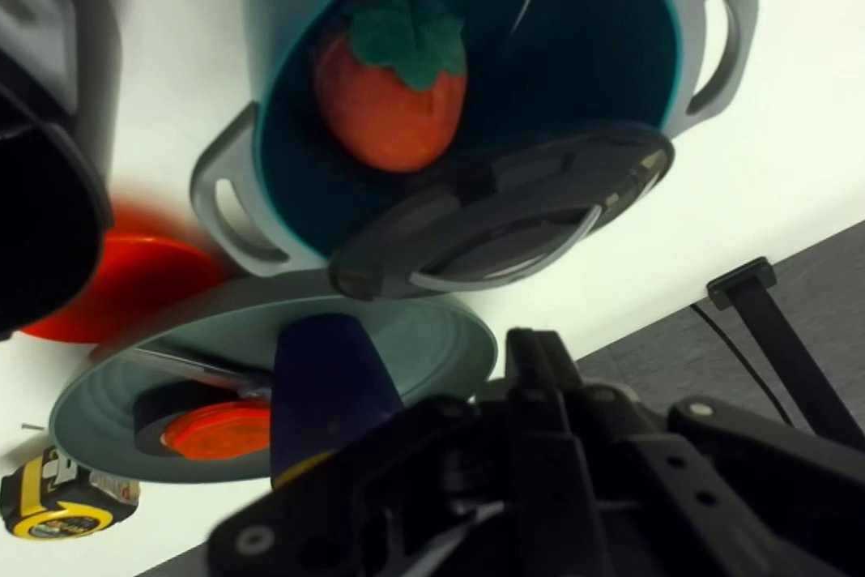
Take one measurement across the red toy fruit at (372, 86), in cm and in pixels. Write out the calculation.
True size: about 4.8 cm
Endpoints: (313, 86), (466, 86)
Apparent size = 466 - 313 = 153 px
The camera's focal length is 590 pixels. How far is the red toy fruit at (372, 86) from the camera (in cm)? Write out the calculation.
Distance from the camera = focal length * true size / apparent size = 590 * 4.8 / 153 = 18.5 cm
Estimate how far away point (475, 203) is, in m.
0.155
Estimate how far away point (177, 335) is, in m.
0.307
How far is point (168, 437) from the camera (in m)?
0.347
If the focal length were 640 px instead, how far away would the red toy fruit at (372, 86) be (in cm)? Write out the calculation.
Distance from the camera = focal length * true size / apparent size = 640 * 4.8 / 153 = 20.1 cm
